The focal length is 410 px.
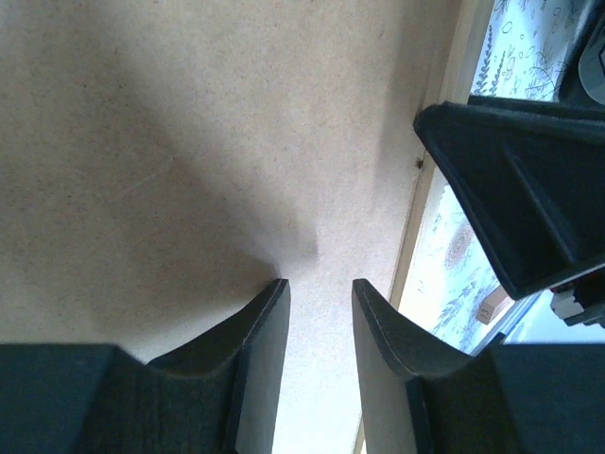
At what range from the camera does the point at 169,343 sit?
4.88 inches

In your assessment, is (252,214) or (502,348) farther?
(252,214)

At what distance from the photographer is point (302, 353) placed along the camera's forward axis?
18.2cm

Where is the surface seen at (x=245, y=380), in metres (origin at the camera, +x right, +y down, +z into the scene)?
(-0.010, 0.028, 0.073)

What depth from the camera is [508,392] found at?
35 mm

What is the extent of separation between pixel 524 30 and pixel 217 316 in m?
0.22

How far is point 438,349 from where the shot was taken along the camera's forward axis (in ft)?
0.26

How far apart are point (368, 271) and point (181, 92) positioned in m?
0.13

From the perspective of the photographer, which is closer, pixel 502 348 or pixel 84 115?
pixel 502 348

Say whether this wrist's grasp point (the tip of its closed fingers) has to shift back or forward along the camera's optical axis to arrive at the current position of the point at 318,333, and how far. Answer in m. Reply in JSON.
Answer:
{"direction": "forward", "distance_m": 0.035}

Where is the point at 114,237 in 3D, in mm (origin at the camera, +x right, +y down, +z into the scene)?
(-44, 3, 98)

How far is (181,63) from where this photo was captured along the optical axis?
3.55 inches

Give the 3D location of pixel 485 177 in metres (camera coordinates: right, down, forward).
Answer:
(0.070, -0.019, 0.151)

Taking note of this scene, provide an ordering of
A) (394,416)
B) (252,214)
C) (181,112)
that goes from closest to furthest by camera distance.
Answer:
(394,416), (181,112), (252,214)

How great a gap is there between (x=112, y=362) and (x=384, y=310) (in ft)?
0.26

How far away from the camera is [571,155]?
130 mm

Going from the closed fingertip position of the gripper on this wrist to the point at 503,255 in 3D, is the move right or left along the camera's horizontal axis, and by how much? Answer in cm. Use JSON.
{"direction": "right", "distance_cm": 7.0}

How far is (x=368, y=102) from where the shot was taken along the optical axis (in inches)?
5.51

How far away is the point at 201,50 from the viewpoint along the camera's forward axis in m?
0.09

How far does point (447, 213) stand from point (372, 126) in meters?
0.12

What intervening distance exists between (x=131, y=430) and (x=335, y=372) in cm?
18.9

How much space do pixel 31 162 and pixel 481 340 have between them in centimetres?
53.7

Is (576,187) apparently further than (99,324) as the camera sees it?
Yes

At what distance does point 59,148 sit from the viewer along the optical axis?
8.2cm

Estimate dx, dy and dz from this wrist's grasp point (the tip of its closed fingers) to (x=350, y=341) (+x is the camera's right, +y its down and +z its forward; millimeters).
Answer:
(19, 40, 64)

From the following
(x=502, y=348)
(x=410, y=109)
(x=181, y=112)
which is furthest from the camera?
(x=410, y=109)

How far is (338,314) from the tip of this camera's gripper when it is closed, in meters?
0.05
